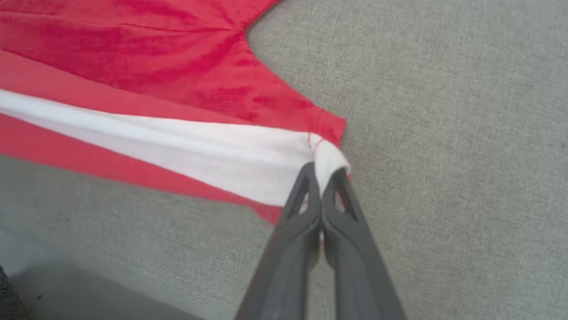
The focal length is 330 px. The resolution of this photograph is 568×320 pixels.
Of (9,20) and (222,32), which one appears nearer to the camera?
(222,32)

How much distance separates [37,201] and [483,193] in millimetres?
302

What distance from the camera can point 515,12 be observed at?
22.1cm

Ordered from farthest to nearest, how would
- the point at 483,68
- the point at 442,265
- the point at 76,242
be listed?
the point at 76,242, the point at 483,68, the point at 442,265

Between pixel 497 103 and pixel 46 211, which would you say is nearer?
pixel 497 103

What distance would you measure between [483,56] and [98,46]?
273mm

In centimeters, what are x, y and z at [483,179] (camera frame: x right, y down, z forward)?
(12.8, 1.2, 19.3)

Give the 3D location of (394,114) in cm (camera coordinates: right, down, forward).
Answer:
(7.4, -3.1, 21.1)

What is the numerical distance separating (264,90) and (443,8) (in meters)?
0.148

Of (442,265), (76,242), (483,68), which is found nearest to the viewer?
(442,265)

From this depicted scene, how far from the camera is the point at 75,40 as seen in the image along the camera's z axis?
24.8 centimetres

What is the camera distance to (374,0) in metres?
0.236

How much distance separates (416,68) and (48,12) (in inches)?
10.72

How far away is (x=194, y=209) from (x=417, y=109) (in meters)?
0.161

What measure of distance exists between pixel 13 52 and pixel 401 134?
27.5 centimetres

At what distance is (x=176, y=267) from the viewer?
8.83 inches

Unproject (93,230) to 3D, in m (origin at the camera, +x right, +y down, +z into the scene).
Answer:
(-0.127, 0.048, 0.237)

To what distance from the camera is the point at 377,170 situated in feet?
0.676

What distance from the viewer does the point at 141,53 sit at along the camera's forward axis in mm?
243

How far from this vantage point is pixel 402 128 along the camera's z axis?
0.684ft

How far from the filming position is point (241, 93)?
21.8cm

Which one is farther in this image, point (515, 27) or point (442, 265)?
point (515, 27)

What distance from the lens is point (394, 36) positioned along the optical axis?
0.225 meters
